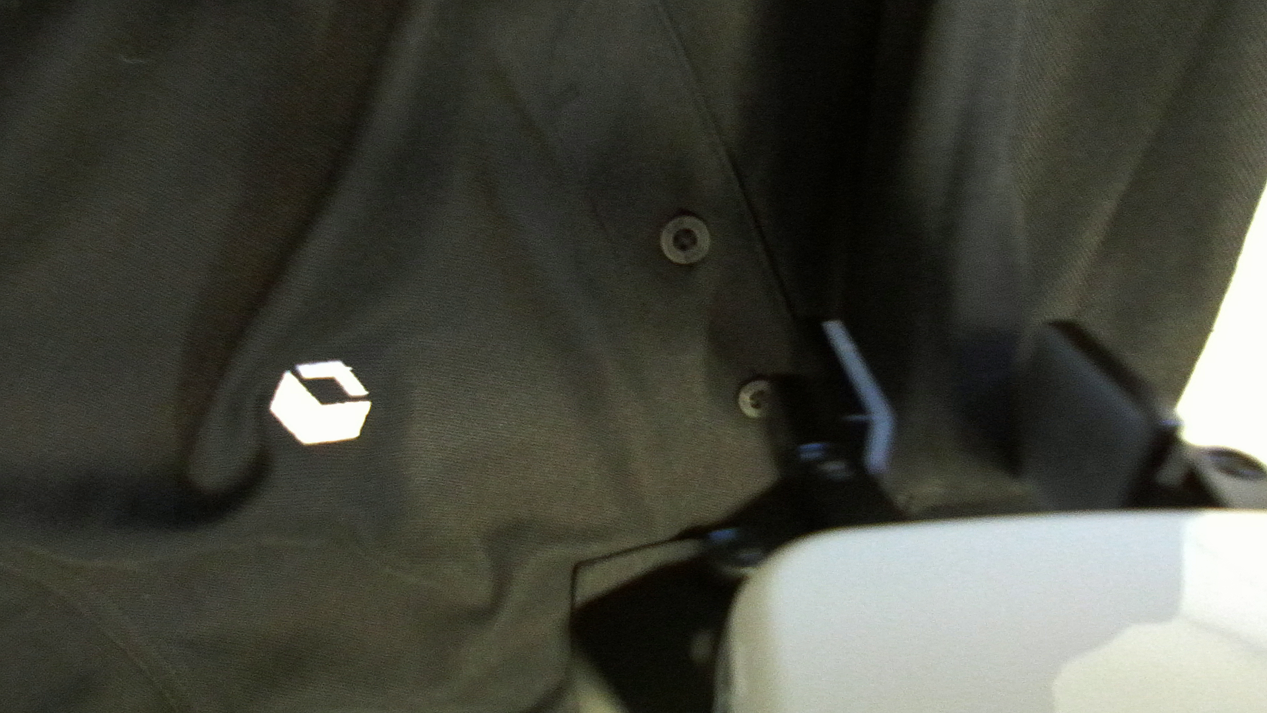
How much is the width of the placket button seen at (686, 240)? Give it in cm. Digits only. 1.2
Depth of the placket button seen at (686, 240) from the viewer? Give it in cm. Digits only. 17.1
